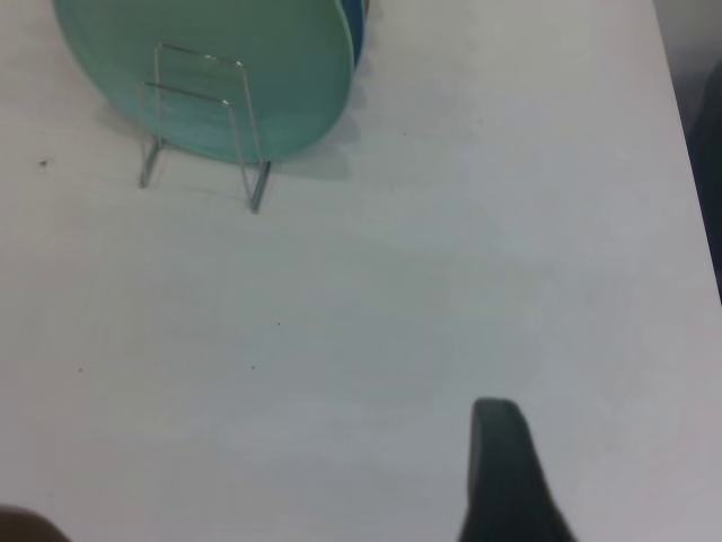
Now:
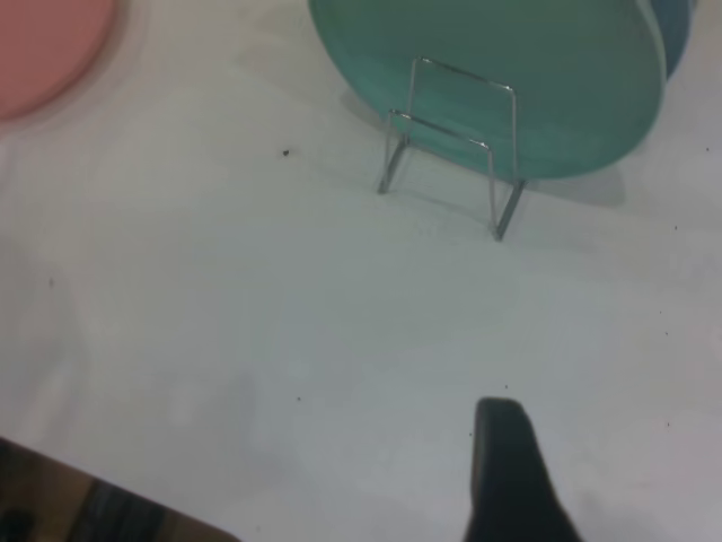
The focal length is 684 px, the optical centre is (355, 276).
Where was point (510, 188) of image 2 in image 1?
[258, 171]
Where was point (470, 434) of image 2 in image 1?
[254, 368]
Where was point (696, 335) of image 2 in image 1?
[420, 261]
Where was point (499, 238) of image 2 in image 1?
[255, 211]
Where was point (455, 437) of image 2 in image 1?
[241, 374]
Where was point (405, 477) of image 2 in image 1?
[199, 416]
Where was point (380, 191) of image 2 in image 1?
[142, 185]
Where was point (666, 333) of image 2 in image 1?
[398, 263]
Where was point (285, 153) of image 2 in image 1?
[43, 163]
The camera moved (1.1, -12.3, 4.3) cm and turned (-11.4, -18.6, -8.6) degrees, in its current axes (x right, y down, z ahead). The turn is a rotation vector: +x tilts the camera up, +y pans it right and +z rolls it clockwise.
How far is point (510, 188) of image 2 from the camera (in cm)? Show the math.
Same point in image 1: (258, 171)
Lens distortion: small
Without the rotation = (258, 171) rotated by (11.4, 18.6, 8.6) degrees = (512, 25)
Shift in y = 25 − 188 = -163 px
Pixels from centre = 25 − 276 = -251 px
Depth = (focal length × move down − pixels from centre × move ahead) ÷ shift = (684 × (-12.3) − (-251) × 4.3) ÷ (-163) = (-8413.2 − (-1079.3)) ÷ (-163) = -7333.9 ÷ (-163) = 45.0 cm
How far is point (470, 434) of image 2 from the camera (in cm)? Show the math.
Same point in image 1: (254, 368)
Lens distortion: small
Without the rotation = (254, 368) rotated by (11.4, 18.6, 8.6) degrees = (476, 231)
Shift in y = 231 − 434 = -203 px
Pixels from centre = 231 − 276 = -45 px
Depth = (focal length × move down − pixels from centre × move ahead) ÷ shift = (684 × (-12.3) − (-45) × 4.3) ÷ (-203) = (-8413.2 − (-193.5)) ÷ (-203) = -8219.7 ÷ (-203) = 40.5 cm
